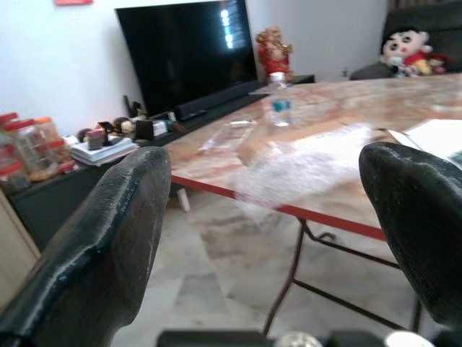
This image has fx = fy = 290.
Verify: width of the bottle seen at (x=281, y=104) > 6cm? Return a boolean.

false

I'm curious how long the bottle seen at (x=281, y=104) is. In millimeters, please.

135mm

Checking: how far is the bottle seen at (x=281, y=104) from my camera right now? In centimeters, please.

74.2cm

